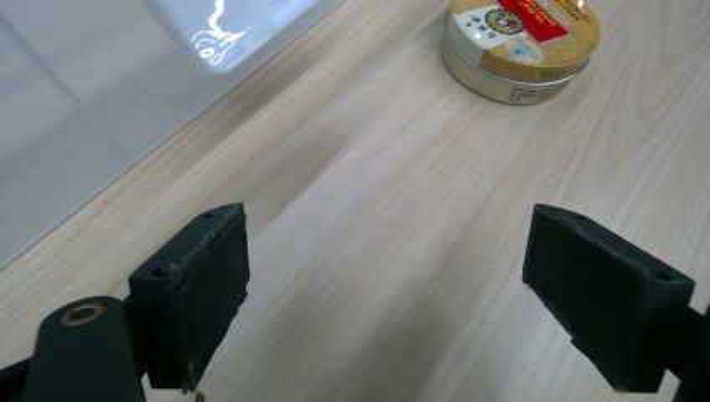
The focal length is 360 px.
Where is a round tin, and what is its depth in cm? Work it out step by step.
Position in the image: (518, 44)
Edge pixels: (442, 51), (591, 51)
Size in pixels = 591 − 442 = 149 px
Actual size ≈ 6.5 cm
Depth = focal length × actual size / size in pixels = 360 × 6.5 / 149 = 15.7 cm
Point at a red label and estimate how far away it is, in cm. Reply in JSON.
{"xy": [541, 25], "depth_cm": 16.6}
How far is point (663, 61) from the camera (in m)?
0.195
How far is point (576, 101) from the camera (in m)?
0.179
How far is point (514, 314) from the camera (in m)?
0.131
